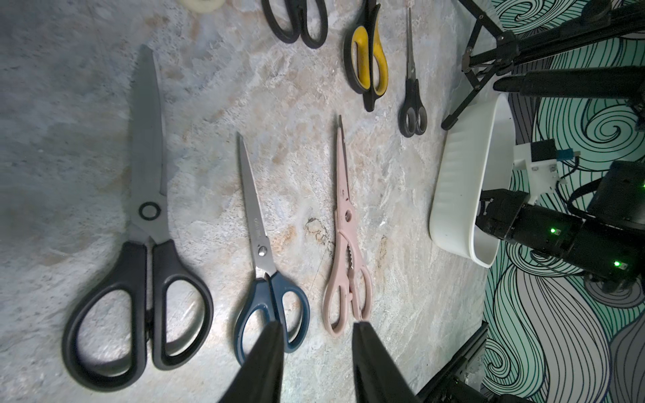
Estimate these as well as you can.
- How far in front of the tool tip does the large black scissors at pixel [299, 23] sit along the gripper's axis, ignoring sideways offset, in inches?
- ~6.0 in
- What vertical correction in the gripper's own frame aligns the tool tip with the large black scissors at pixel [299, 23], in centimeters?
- 12.7 cm up
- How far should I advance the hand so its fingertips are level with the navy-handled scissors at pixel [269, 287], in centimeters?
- ~7.0 cm
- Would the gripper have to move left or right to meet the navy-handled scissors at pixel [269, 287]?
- Left
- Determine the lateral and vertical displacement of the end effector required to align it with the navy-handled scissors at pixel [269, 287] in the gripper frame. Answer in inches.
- 1.5 in to the left; 1.8 in down
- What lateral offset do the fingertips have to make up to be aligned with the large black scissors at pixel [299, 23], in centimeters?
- 1.4 cm to the left
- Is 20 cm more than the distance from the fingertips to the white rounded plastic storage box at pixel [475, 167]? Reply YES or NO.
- NO
